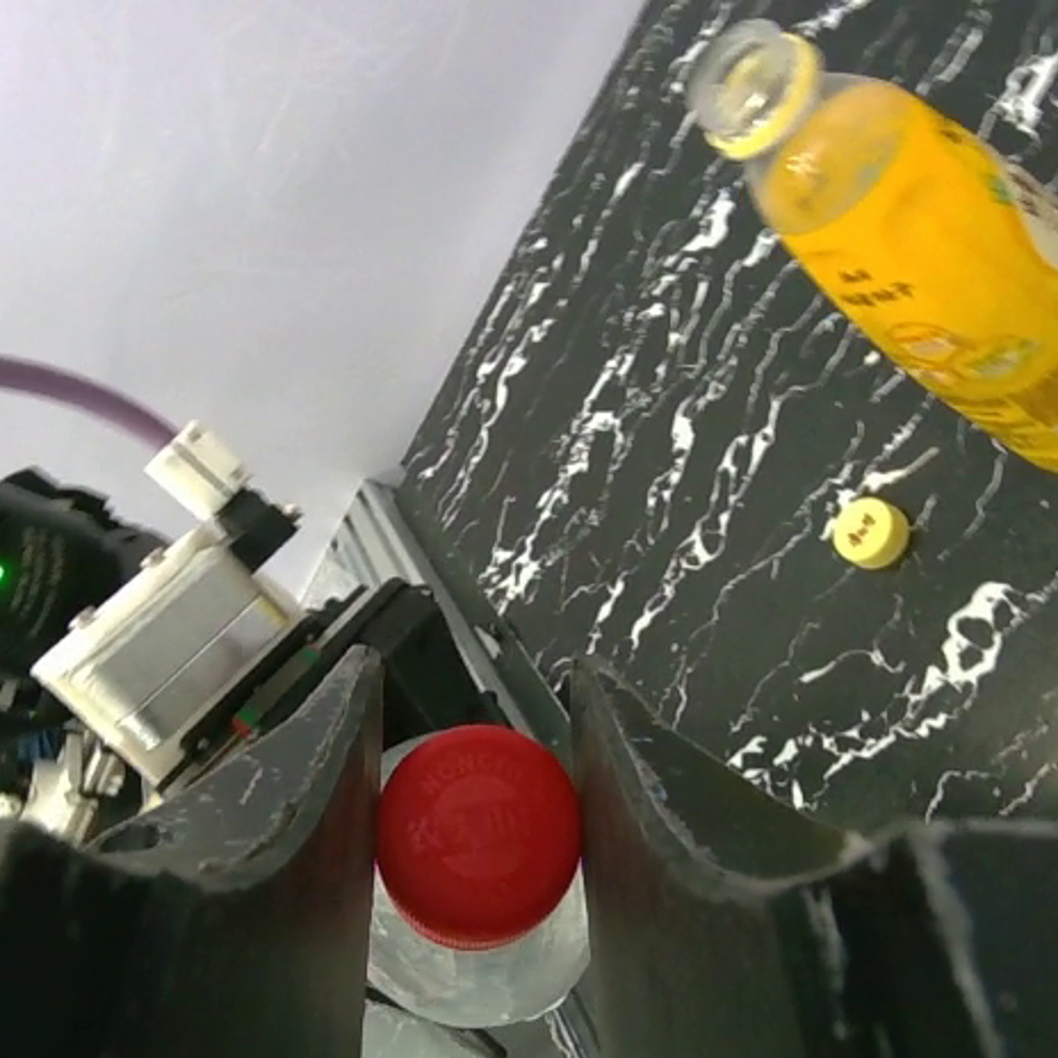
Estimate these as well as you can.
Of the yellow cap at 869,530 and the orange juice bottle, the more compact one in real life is the yellow cap.
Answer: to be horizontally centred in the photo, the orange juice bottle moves left.
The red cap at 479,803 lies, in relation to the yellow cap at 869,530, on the left side of it in the image.
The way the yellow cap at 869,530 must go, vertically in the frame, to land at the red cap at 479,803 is down.
